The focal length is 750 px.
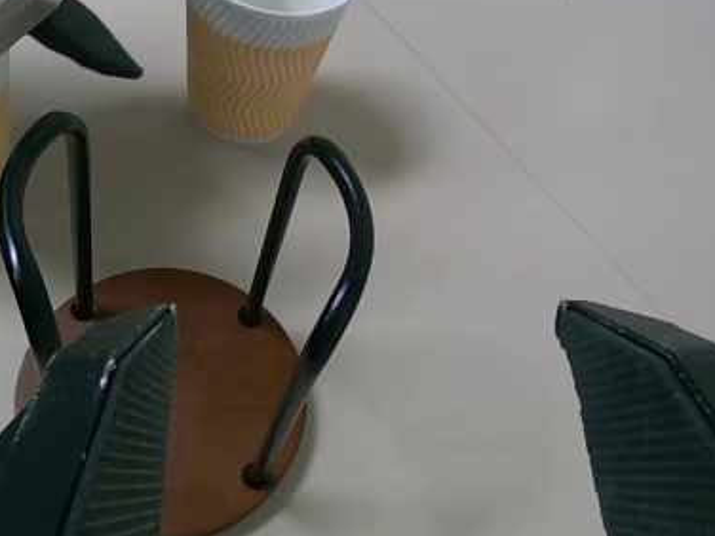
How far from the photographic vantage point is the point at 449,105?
410 mm

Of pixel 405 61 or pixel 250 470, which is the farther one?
pixel 405 61

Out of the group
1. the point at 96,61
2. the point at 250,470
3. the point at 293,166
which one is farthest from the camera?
the point at 96,61

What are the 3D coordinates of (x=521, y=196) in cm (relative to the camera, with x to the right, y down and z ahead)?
(8.3, -3.6, 38.9)

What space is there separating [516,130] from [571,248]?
0.247 feet

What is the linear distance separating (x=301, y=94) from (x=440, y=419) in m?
0.15

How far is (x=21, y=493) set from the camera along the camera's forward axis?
0.06 metres

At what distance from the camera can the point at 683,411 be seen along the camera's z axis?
0.07 m

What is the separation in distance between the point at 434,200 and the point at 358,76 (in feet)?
0.28

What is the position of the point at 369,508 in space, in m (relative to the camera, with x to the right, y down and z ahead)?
(0.004, 0.089, 0.281)

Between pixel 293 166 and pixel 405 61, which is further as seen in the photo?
pixel 405 61

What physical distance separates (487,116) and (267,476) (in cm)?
24.0

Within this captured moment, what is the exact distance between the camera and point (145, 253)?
310 millimetres

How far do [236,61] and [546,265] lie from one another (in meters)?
0.17

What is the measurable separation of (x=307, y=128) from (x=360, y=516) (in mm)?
189

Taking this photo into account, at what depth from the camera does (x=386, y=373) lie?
31.2cm

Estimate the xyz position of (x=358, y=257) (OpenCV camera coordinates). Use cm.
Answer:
(0.0, -0.3, 18.5)

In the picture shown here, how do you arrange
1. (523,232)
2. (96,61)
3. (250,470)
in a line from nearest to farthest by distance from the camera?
(250,470) → (96,61) → (523,232)

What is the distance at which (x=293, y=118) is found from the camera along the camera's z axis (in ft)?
1.23

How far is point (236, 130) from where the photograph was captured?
1.143 ft

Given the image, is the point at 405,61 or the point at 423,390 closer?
the point at 423,390

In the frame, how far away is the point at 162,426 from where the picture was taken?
0.09 meters

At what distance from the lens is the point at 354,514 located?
0.28m
